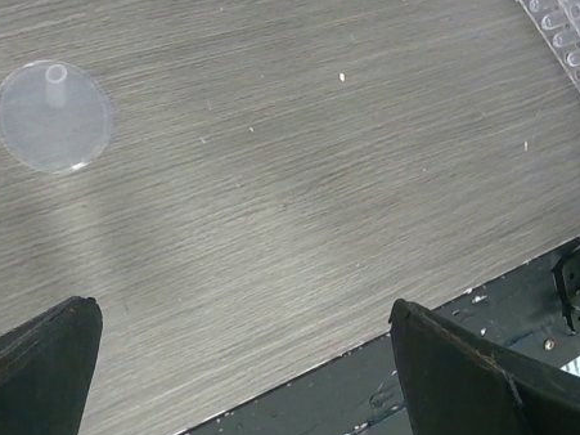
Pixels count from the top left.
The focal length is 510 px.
[request] is point (239, 250) nearer to camera compared to point (529, 110)
Return a boolean.
[reply] true
[request] How much is the distance from point (239, 250) to point (93, 409)?
[reply] ~13.4 centimetres
[request] Estimate depth: point (346, 353).
[reply] ~36.9 centimetres
[request] what is distance between point (531, 351) and point (346, 353)
[reply] ~18.7 centimetres
[request] Give me the depth of point (93, 409).
[reply] ~29.1 centimetres
